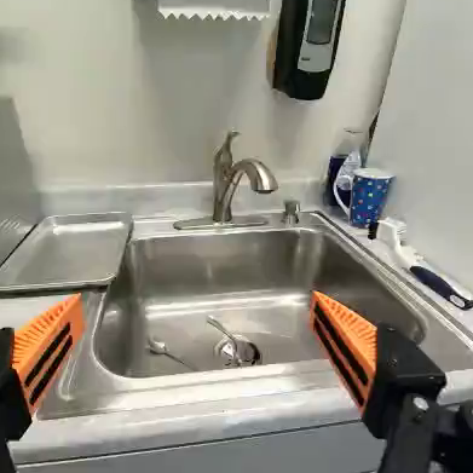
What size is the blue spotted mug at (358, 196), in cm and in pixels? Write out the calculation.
True size ~ 14.6 cm
Edges: (350, 222), (368, 168)
Size in pixels = sqrt((368 - 350)**2 + (222 - 168)**2) = 57 px
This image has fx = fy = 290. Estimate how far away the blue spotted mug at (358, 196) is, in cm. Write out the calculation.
Distance from the camera = focal length * true size / size in pixels = 290 * 14.6 / 57 = 74.3 cm
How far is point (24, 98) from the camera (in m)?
0.698
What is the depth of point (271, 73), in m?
0.741
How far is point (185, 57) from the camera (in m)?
0.701
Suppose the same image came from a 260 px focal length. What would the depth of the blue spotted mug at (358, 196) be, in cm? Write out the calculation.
Distance from the camera = focal length * true size / size in pixels = 260 * 14.6 / 57 = 66.6 cm
